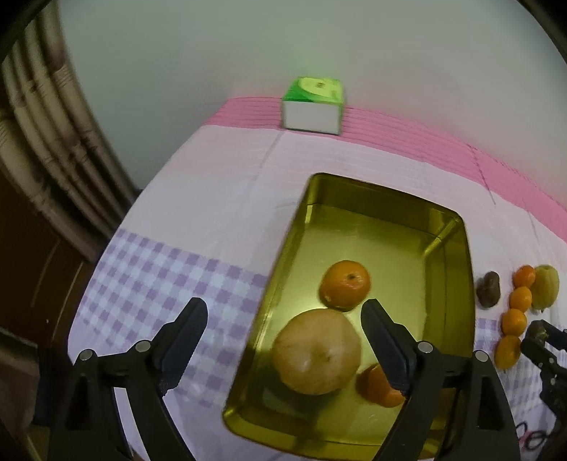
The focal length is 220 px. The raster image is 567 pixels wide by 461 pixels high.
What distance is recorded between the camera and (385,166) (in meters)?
0.29

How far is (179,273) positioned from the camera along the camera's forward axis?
0.21 metres

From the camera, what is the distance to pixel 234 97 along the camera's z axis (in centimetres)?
44.9

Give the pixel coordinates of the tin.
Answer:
[282,269]

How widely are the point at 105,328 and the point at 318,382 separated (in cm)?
23.0

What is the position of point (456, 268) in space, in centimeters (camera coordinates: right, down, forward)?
(17.7, 3.7, 17.4)

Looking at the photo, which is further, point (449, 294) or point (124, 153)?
point (124, 153)

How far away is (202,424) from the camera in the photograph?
12.7 centimetres

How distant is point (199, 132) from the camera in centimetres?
36.3

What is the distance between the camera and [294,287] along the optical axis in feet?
0.65

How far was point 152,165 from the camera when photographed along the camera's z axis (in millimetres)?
738

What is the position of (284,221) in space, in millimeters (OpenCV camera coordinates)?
(1, -10, 241)

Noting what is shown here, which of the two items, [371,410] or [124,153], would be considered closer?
[371,410]

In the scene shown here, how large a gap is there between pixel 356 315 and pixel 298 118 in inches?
11.74

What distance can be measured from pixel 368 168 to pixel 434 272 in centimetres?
16.7

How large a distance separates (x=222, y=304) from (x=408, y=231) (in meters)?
0.21

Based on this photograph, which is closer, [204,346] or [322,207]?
[204,346]

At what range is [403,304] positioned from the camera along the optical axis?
0.18 metres
